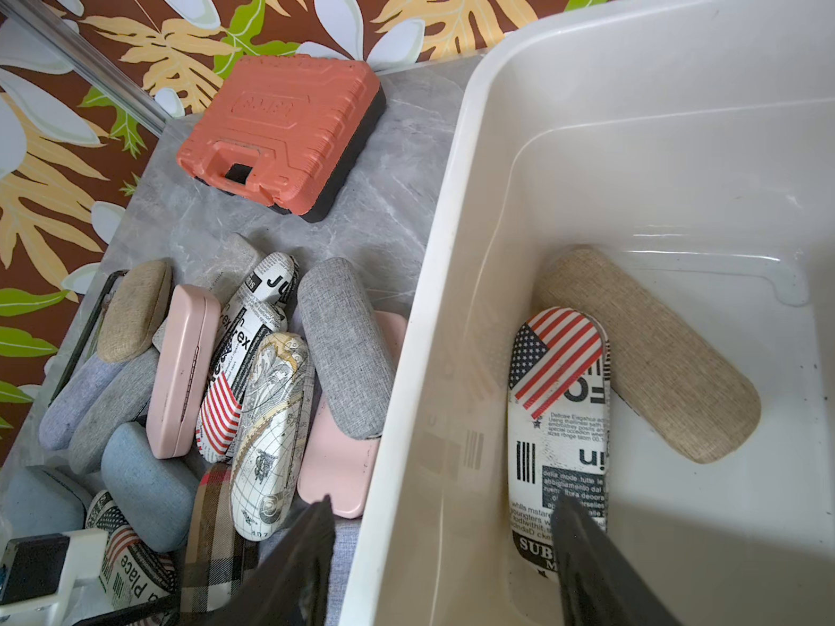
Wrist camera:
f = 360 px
### With the gripper not moving, is it right or left that the flag case seen at column 559, row 429 must go in the image to align with it?
Left.

### Would the gripper be moving away from the tan case seen at column 654, row 354 if it traveled left? Yes or no?
Yes.

### If the camera-carrying gripper advances 2.7 in, do the fingertips stop short of the point even with the flag case seen at column 559, row 429? Yes or no?
Yes.

